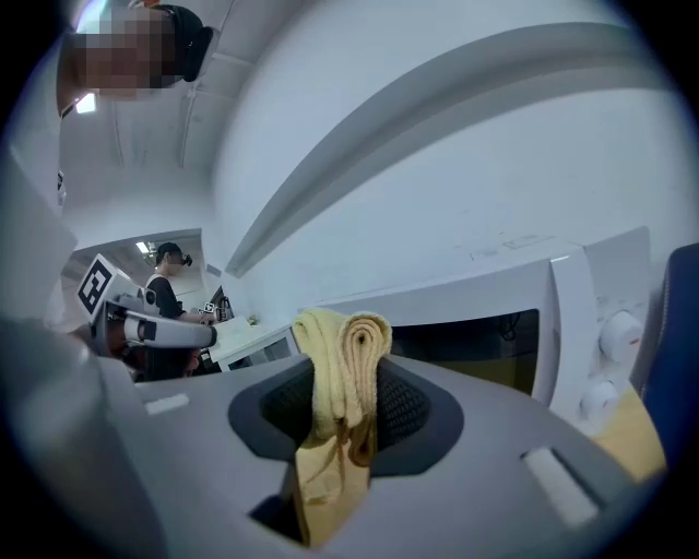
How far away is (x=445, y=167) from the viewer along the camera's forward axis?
42.1 cm

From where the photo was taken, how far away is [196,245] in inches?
127.52

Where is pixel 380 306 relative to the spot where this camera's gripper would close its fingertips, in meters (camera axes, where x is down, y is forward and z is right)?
(-0.019, 0.063, 0.040)

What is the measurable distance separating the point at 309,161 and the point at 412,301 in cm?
68.4

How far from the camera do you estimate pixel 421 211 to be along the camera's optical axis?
1.645ft

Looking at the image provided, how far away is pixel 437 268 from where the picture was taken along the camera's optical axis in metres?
0.505

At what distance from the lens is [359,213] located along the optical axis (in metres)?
0.649

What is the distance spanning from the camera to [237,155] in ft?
3.283

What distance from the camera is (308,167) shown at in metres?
0.622

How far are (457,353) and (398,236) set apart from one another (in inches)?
19.29

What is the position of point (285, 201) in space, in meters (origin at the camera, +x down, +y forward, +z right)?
(-0.401, 0.845, -0.355)

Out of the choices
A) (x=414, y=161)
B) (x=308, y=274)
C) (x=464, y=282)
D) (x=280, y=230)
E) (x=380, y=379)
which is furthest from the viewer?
(x=280, y=230)

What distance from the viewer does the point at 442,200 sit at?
0.451m

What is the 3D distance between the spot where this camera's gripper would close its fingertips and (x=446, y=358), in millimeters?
114

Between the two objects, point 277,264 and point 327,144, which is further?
point 277,264

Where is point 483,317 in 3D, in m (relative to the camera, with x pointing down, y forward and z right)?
(0.035, 0.110, 0.108)

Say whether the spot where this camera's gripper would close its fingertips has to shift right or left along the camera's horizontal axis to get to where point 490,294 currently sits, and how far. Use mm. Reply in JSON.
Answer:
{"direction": "right", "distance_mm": 116}

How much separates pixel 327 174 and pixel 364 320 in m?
0.787

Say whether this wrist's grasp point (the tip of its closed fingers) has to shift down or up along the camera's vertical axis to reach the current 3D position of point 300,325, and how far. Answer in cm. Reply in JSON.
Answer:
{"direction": "up", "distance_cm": 2.0}

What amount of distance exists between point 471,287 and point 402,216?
0.489 meters

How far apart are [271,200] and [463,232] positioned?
0.864 meters

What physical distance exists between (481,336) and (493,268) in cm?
6.1

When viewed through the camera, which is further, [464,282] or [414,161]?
[414,161]

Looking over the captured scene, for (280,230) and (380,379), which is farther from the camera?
(280,230)

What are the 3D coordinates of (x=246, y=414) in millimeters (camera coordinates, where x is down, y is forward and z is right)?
(49, 41, -36)

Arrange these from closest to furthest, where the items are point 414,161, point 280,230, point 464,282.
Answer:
point 464,282, point 414,161, point 280,230

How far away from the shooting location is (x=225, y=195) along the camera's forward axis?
130.1cm
